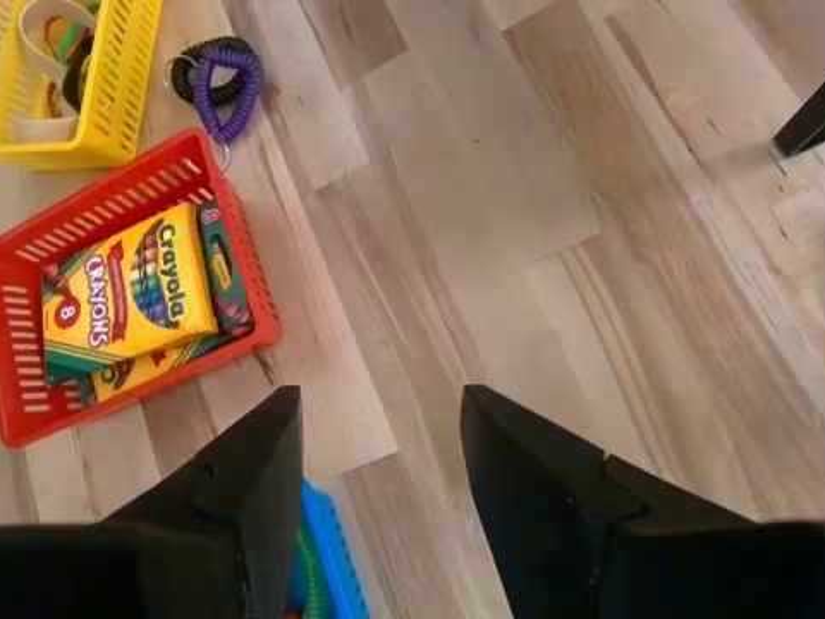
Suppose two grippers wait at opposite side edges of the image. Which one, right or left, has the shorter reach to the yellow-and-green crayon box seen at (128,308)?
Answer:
left
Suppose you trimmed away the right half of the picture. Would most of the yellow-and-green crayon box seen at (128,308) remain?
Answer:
yes
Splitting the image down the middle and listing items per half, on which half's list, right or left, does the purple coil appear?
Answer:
left
